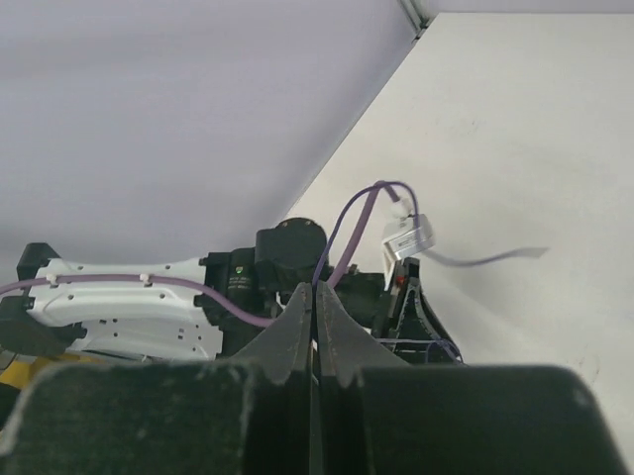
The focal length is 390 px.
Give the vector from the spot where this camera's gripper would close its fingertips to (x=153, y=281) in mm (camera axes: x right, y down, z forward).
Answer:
(-171, 23, 253)

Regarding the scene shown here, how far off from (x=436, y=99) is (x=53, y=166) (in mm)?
696

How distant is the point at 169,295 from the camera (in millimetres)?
399

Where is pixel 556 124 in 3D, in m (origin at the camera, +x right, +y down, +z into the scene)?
(0.351, -0.175, 0.565)

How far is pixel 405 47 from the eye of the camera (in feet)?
3.00

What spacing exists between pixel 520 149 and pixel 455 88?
20.6cm

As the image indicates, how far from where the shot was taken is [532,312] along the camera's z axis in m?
0.48

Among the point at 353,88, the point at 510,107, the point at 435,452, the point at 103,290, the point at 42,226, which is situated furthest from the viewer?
the point at 353,88

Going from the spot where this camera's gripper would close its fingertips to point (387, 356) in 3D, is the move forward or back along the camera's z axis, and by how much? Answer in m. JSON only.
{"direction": "back", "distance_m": 0.070}

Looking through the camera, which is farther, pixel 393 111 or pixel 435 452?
pixel 393 111

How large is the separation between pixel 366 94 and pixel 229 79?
34.1cm

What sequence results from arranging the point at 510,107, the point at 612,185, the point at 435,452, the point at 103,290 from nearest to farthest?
the point at 435,452 → the point at 103,290 → the point at 612,185 → the point at 510,107

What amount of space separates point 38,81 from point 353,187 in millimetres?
553

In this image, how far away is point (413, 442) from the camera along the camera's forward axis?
1.17 inches

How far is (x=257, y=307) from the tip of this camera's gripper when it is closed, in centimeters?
26.2

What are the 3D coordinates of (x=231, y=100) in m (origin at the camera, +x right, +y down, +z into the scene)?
(-0.171, -0.280, 0.758)

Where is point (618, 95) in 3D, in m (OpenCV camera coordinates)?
(0.412, -0.202, 0.526)

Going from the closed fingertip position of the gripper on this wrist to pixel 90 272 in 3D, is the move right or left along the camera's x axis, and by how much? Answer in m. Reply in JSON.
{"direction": "left", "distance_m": 0.242}

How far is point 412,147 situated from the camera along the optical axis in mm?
723

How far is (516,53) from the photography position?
663 mm

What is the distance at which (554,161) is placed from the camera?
54.4 cm

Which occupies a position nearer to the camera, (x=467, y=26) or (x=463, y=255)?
(x=463, y=255)

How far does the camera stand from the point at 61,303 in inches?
15.65

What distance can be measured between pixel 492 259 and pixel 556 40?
15.41 inches

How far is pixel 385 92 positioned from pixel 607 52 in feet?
1.30

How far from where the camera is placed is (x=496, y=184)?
0.58 meters

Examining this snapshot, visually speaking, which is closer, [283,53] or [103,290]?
[103,290]
